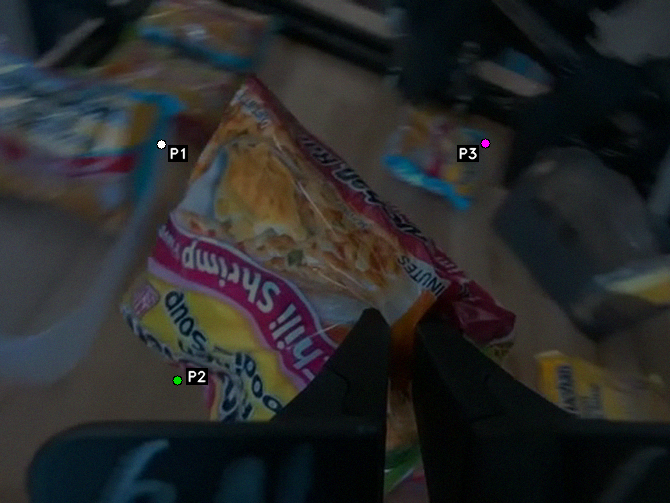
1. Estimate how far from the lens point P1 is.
0.343m
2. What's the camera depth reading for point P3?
0.620m
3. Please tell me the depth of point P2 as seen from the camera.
0.315m
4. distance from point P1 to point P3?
0.443m
